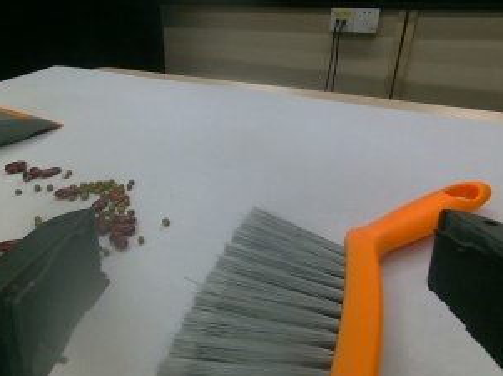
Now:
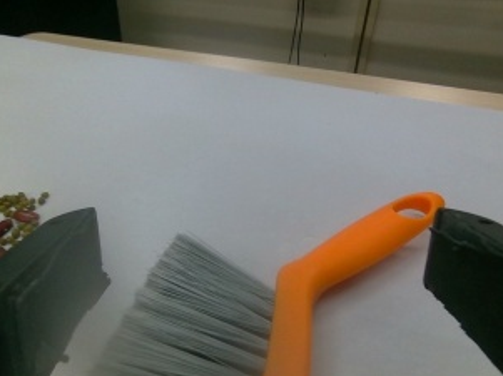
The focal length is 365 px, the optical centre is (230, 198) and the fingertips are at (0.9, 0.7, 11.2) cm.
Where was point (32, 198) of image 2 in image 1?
[121, 184]
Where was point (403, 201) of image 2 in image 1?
[454, 187]
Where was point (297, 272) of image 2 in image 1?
[364, 233]
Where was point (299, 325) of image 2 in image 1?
[370, 276]
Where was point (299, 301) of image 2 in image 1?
[368, 256]
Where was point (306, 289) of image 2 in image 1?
[373, 247]
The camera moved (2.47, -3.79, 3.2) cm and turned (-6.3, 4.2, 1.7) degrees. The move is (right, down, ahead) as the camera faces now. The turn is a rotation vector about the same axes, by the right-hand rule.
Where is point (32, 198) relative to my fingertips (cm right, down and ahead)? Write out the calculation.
In image 1: (121, 184)
Lens distortion: small
With the camera's turn undone = (121, 184) rotated by (6.3, -4.2, -1.7) degrees = (89, 146)
Shift in x = 89 - 32 = 57 px
Pixels from centre = 89 - 230 = -141 px
Depth = (focal length * move right - pixels from centre * move ahead) / shift = (365 * 2.47 - (-141) * 3.2) / 57 = (901.55 - (-451.2)) / 57 = 1352.75 / 57 = 23.7 cm
Right of the camera = (x - centre x) * depth / focal length = (32 - 230) * 23.7 / 365 = -12.9 cm
Down from the camera = (y - centre y) * depth / focal length = (198 - 198) * 23.7 / 365 = 0.0 cm
From the fingertips = (right, down, depth) - fingertips = (-12.9, 0.0, 23.7) - (0.9, 0.7, 11.2) = (-13.8, -0.7, 12.5) cm
Between the fingers? no
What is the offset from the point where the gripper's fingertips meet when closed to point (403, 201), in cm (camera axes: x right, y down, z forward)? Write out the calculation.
In image 1: (454, 187)
Lens distortion: small
With the camera's turn undone = (454, 187) rotated by (6.3, -4.2, -1.7) degrees = (420, 142)
Shift in y = 142 - 201 = -59 px
Pixels from centre = 142 - 198 = -56 px
Depth = (focal length * move down - pixels from centre * move ahead) / shift = (365 * (-3.79) - (-56) * 3.2) / (-59) = (-1383.35 - (-179.2)) / (-59) = -1204.15 / (-59) = 20.4 cm
Right of the camera = (x - centre x) * depth / focal length = (403 - 230) * 20.4 / 365 = 9.7 cm
Down from the camera = (y - centre y) * depth / focal length = (201 - 198) * 20.4 / 365 = 0.2 cm
From the fingertips = (right, down, depth) - fingertips = (9.7, 0.2, 20.4) - (0.9, 0.7, 11.2) = (8.8, -0.5, 9.2) cm
Between the fingers? no
